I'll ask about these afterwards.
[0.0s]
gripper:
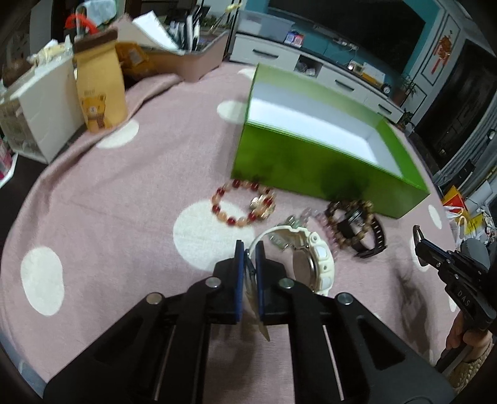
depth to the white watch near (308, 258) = 11.6 centimetres
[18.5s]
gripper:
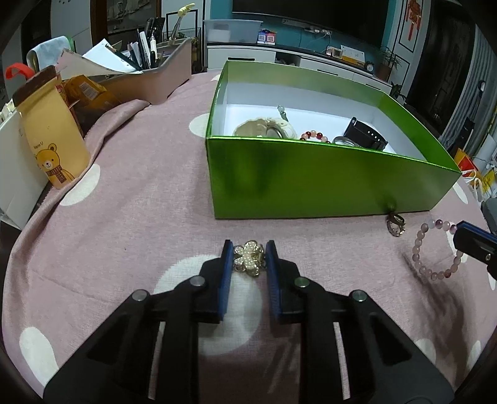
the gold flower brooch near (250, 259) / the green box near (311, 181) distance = 6.3 centimetres
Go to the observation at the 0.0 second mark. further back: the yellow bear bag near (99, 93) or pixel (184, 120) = pixel (184, 120)
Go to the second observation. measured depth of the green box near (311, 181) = 11.5 centimetres
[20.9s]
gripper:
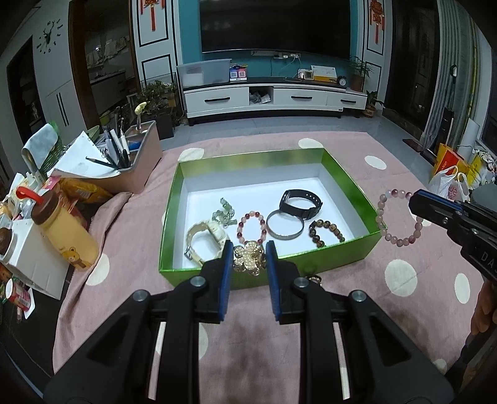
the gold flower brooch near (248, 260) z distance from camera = 11.9 centimetres
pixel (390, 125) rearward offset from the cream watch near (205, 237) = 164.7 centimetres
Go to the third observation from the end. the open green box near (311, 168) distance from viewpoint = 17.8 centimetres
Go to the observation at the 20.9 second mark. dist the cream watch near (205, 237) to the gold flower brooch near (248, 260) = 18.0 centimetres
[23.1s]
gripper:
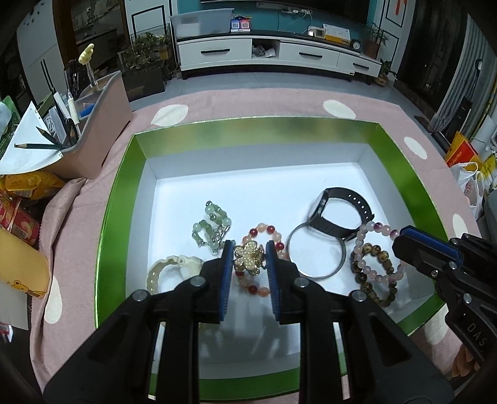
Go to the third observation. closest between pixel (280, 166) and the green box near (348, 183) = the green box near (348, 183)
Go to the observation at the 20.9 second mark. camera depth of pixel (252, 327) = 18.8 centimetres
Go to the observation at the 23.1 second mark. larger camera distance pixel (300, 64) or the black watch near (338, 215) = pixel (300, 64)
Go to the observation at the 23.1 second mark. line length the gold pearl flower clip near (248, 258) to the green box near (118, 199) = 10.9 centimetres
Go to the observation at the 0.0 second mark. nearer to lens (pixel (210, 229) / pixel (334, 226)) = pixel (210, 229)
